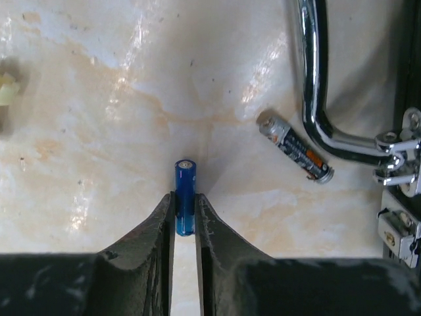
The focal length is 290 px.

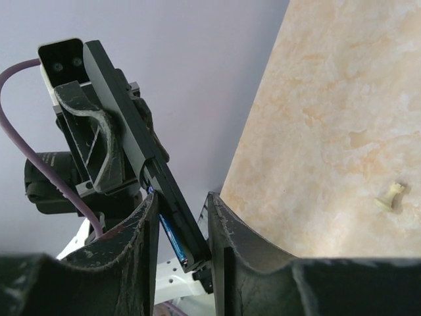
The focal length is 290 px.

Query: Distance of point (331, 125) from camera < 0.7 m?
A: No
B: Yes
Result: B
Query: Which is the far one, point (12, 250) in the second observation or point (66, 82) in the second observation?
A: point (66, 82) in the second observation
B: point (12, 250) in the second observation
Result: B
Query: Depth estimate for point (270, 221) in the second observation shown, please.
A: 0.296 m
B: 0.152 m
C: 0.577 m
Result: C
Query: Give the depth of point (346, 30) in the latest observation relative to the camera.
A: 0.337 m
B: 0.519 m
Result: B
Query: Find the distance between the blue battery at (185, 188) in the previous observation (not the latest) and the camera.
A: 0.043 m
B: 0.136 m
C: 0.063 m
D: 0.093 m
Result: B
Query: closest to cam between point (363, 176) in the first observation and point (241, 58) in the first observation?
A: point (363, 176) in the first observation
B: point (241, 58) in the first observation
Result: B
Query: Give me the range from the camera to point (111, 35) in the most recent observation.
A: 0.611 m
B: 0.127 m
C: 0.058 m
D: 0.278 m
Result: A
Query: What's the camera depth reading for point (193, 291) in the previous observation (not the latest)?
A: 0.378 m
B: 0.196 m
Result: B
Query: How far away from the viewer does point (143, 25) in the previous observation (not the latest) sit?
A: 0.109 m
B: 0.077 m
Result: A
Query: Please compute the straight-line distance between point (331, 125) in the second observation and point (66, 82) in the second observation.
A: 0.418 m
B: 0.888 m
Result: A
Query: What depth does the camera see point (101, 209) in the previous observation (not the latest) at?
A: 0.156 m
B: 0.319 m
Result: A
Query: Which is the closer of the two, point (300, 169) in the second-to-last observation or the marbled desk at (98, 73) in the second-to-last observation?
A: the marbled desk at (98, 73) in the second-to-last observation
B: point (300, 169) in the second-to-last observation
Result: A
